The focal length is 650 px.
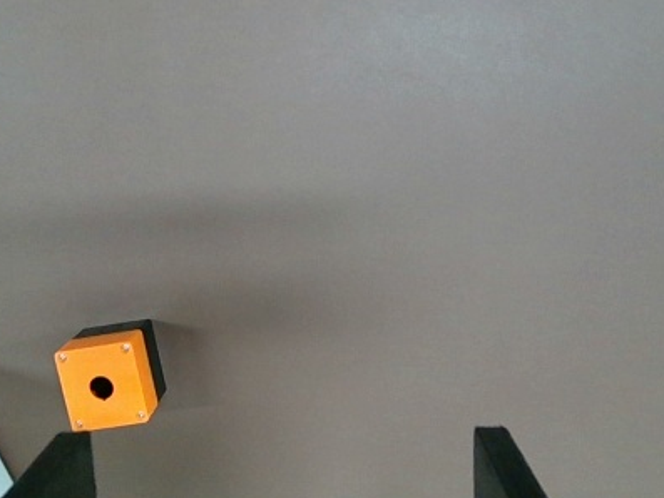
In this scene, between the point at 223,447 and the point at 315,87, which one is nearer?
the point at 315,87

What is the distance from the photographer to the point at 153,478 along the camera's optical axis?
26.48 inches

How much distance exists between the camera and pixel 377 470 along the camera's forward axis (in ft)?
2.19

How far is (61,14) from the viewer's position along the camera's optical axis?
1.869 ft

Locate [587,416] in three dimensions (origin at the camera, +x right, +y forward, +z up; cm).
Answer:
(25.1, 64.8, -16.4)

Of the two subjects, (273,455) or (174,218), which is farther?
(273,455)

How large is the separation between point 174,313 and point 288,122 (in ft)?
0.70

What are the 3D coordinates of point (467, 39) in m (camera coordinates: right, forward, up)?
(0.121, 0.568, 0.188)

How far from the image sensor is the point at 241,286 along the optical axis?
2.049 feet

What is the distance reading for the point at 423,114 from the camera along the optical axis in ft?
1.92

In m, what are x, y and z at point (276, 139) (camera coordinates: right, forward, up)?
(-0.051, 0.592, 0.101)

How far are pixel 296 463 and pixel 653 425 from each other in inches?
13.95

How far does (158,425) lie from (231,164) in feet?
0.90

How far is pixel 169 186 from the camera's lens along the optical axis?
604 mm

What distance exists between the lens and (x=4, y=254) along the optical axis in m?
0.62

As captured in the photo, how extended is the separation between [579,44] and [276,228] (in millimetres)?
322

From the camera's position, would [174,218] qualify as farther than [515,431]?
No

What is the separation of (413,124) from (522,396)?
28.7 centimetres

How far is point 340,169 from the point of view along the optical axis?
0.60 metres

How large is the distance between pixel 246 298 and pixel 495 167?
0.27 metres

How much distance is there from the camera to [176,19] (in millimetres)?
569
